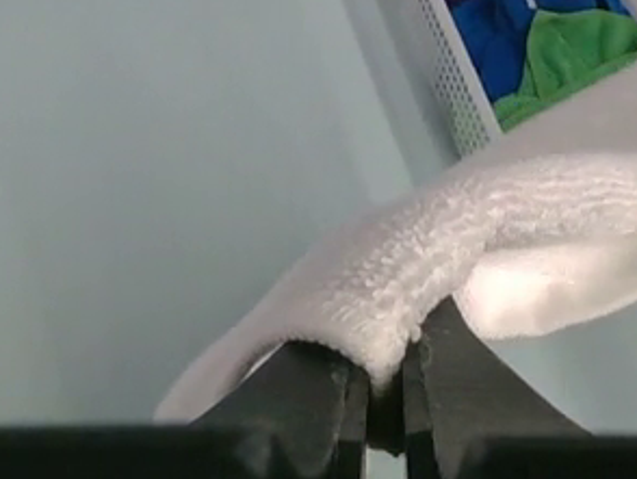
the point at (x=313, y=85) distance from lens: 0.79 metres
camera-to-point at (x=304, y=74) distance: 0.79 metres
which farther the point at (x=37, y=131) or the point at (x=313, y=89): The point at (x=313, y=89)
greater camera distance (the point at (x=345, y=59), the point at (x=107, y=391)): The point at (x=345, y=59)
the point at (x=85, y=248) → the point at (x=107, y=391) length: 0.11 metres
the point at (x=85, y=248) camera range: 0.64 metres
